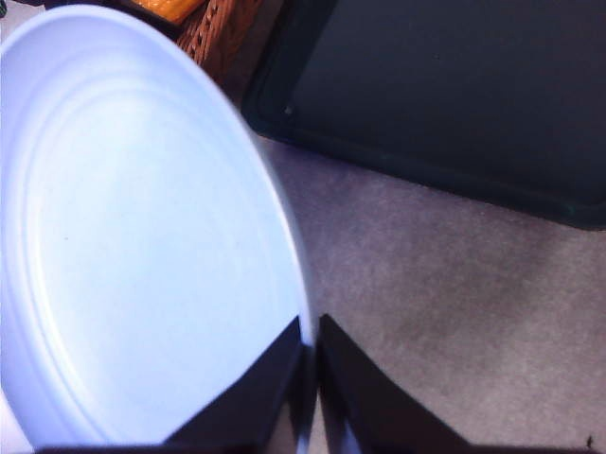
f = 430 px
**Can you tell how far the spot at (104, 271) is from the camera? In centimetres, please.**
The camera is 17.9 centimetres from the spot at (104, 271).

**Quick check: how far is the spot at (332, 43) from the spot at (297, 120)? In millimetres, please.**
Roughly 63 millimetres.

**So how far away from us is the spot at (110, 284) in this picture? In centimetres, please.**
Approximately 17.8 centimetres.

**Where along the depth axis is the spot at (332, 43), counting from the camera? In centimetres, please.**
Estimated at 31.5 centimetres.

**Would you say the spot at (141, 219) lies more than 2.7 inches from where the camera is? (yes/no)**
yes

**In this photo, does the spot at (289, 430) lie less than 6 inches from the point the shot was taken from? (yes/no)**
yes

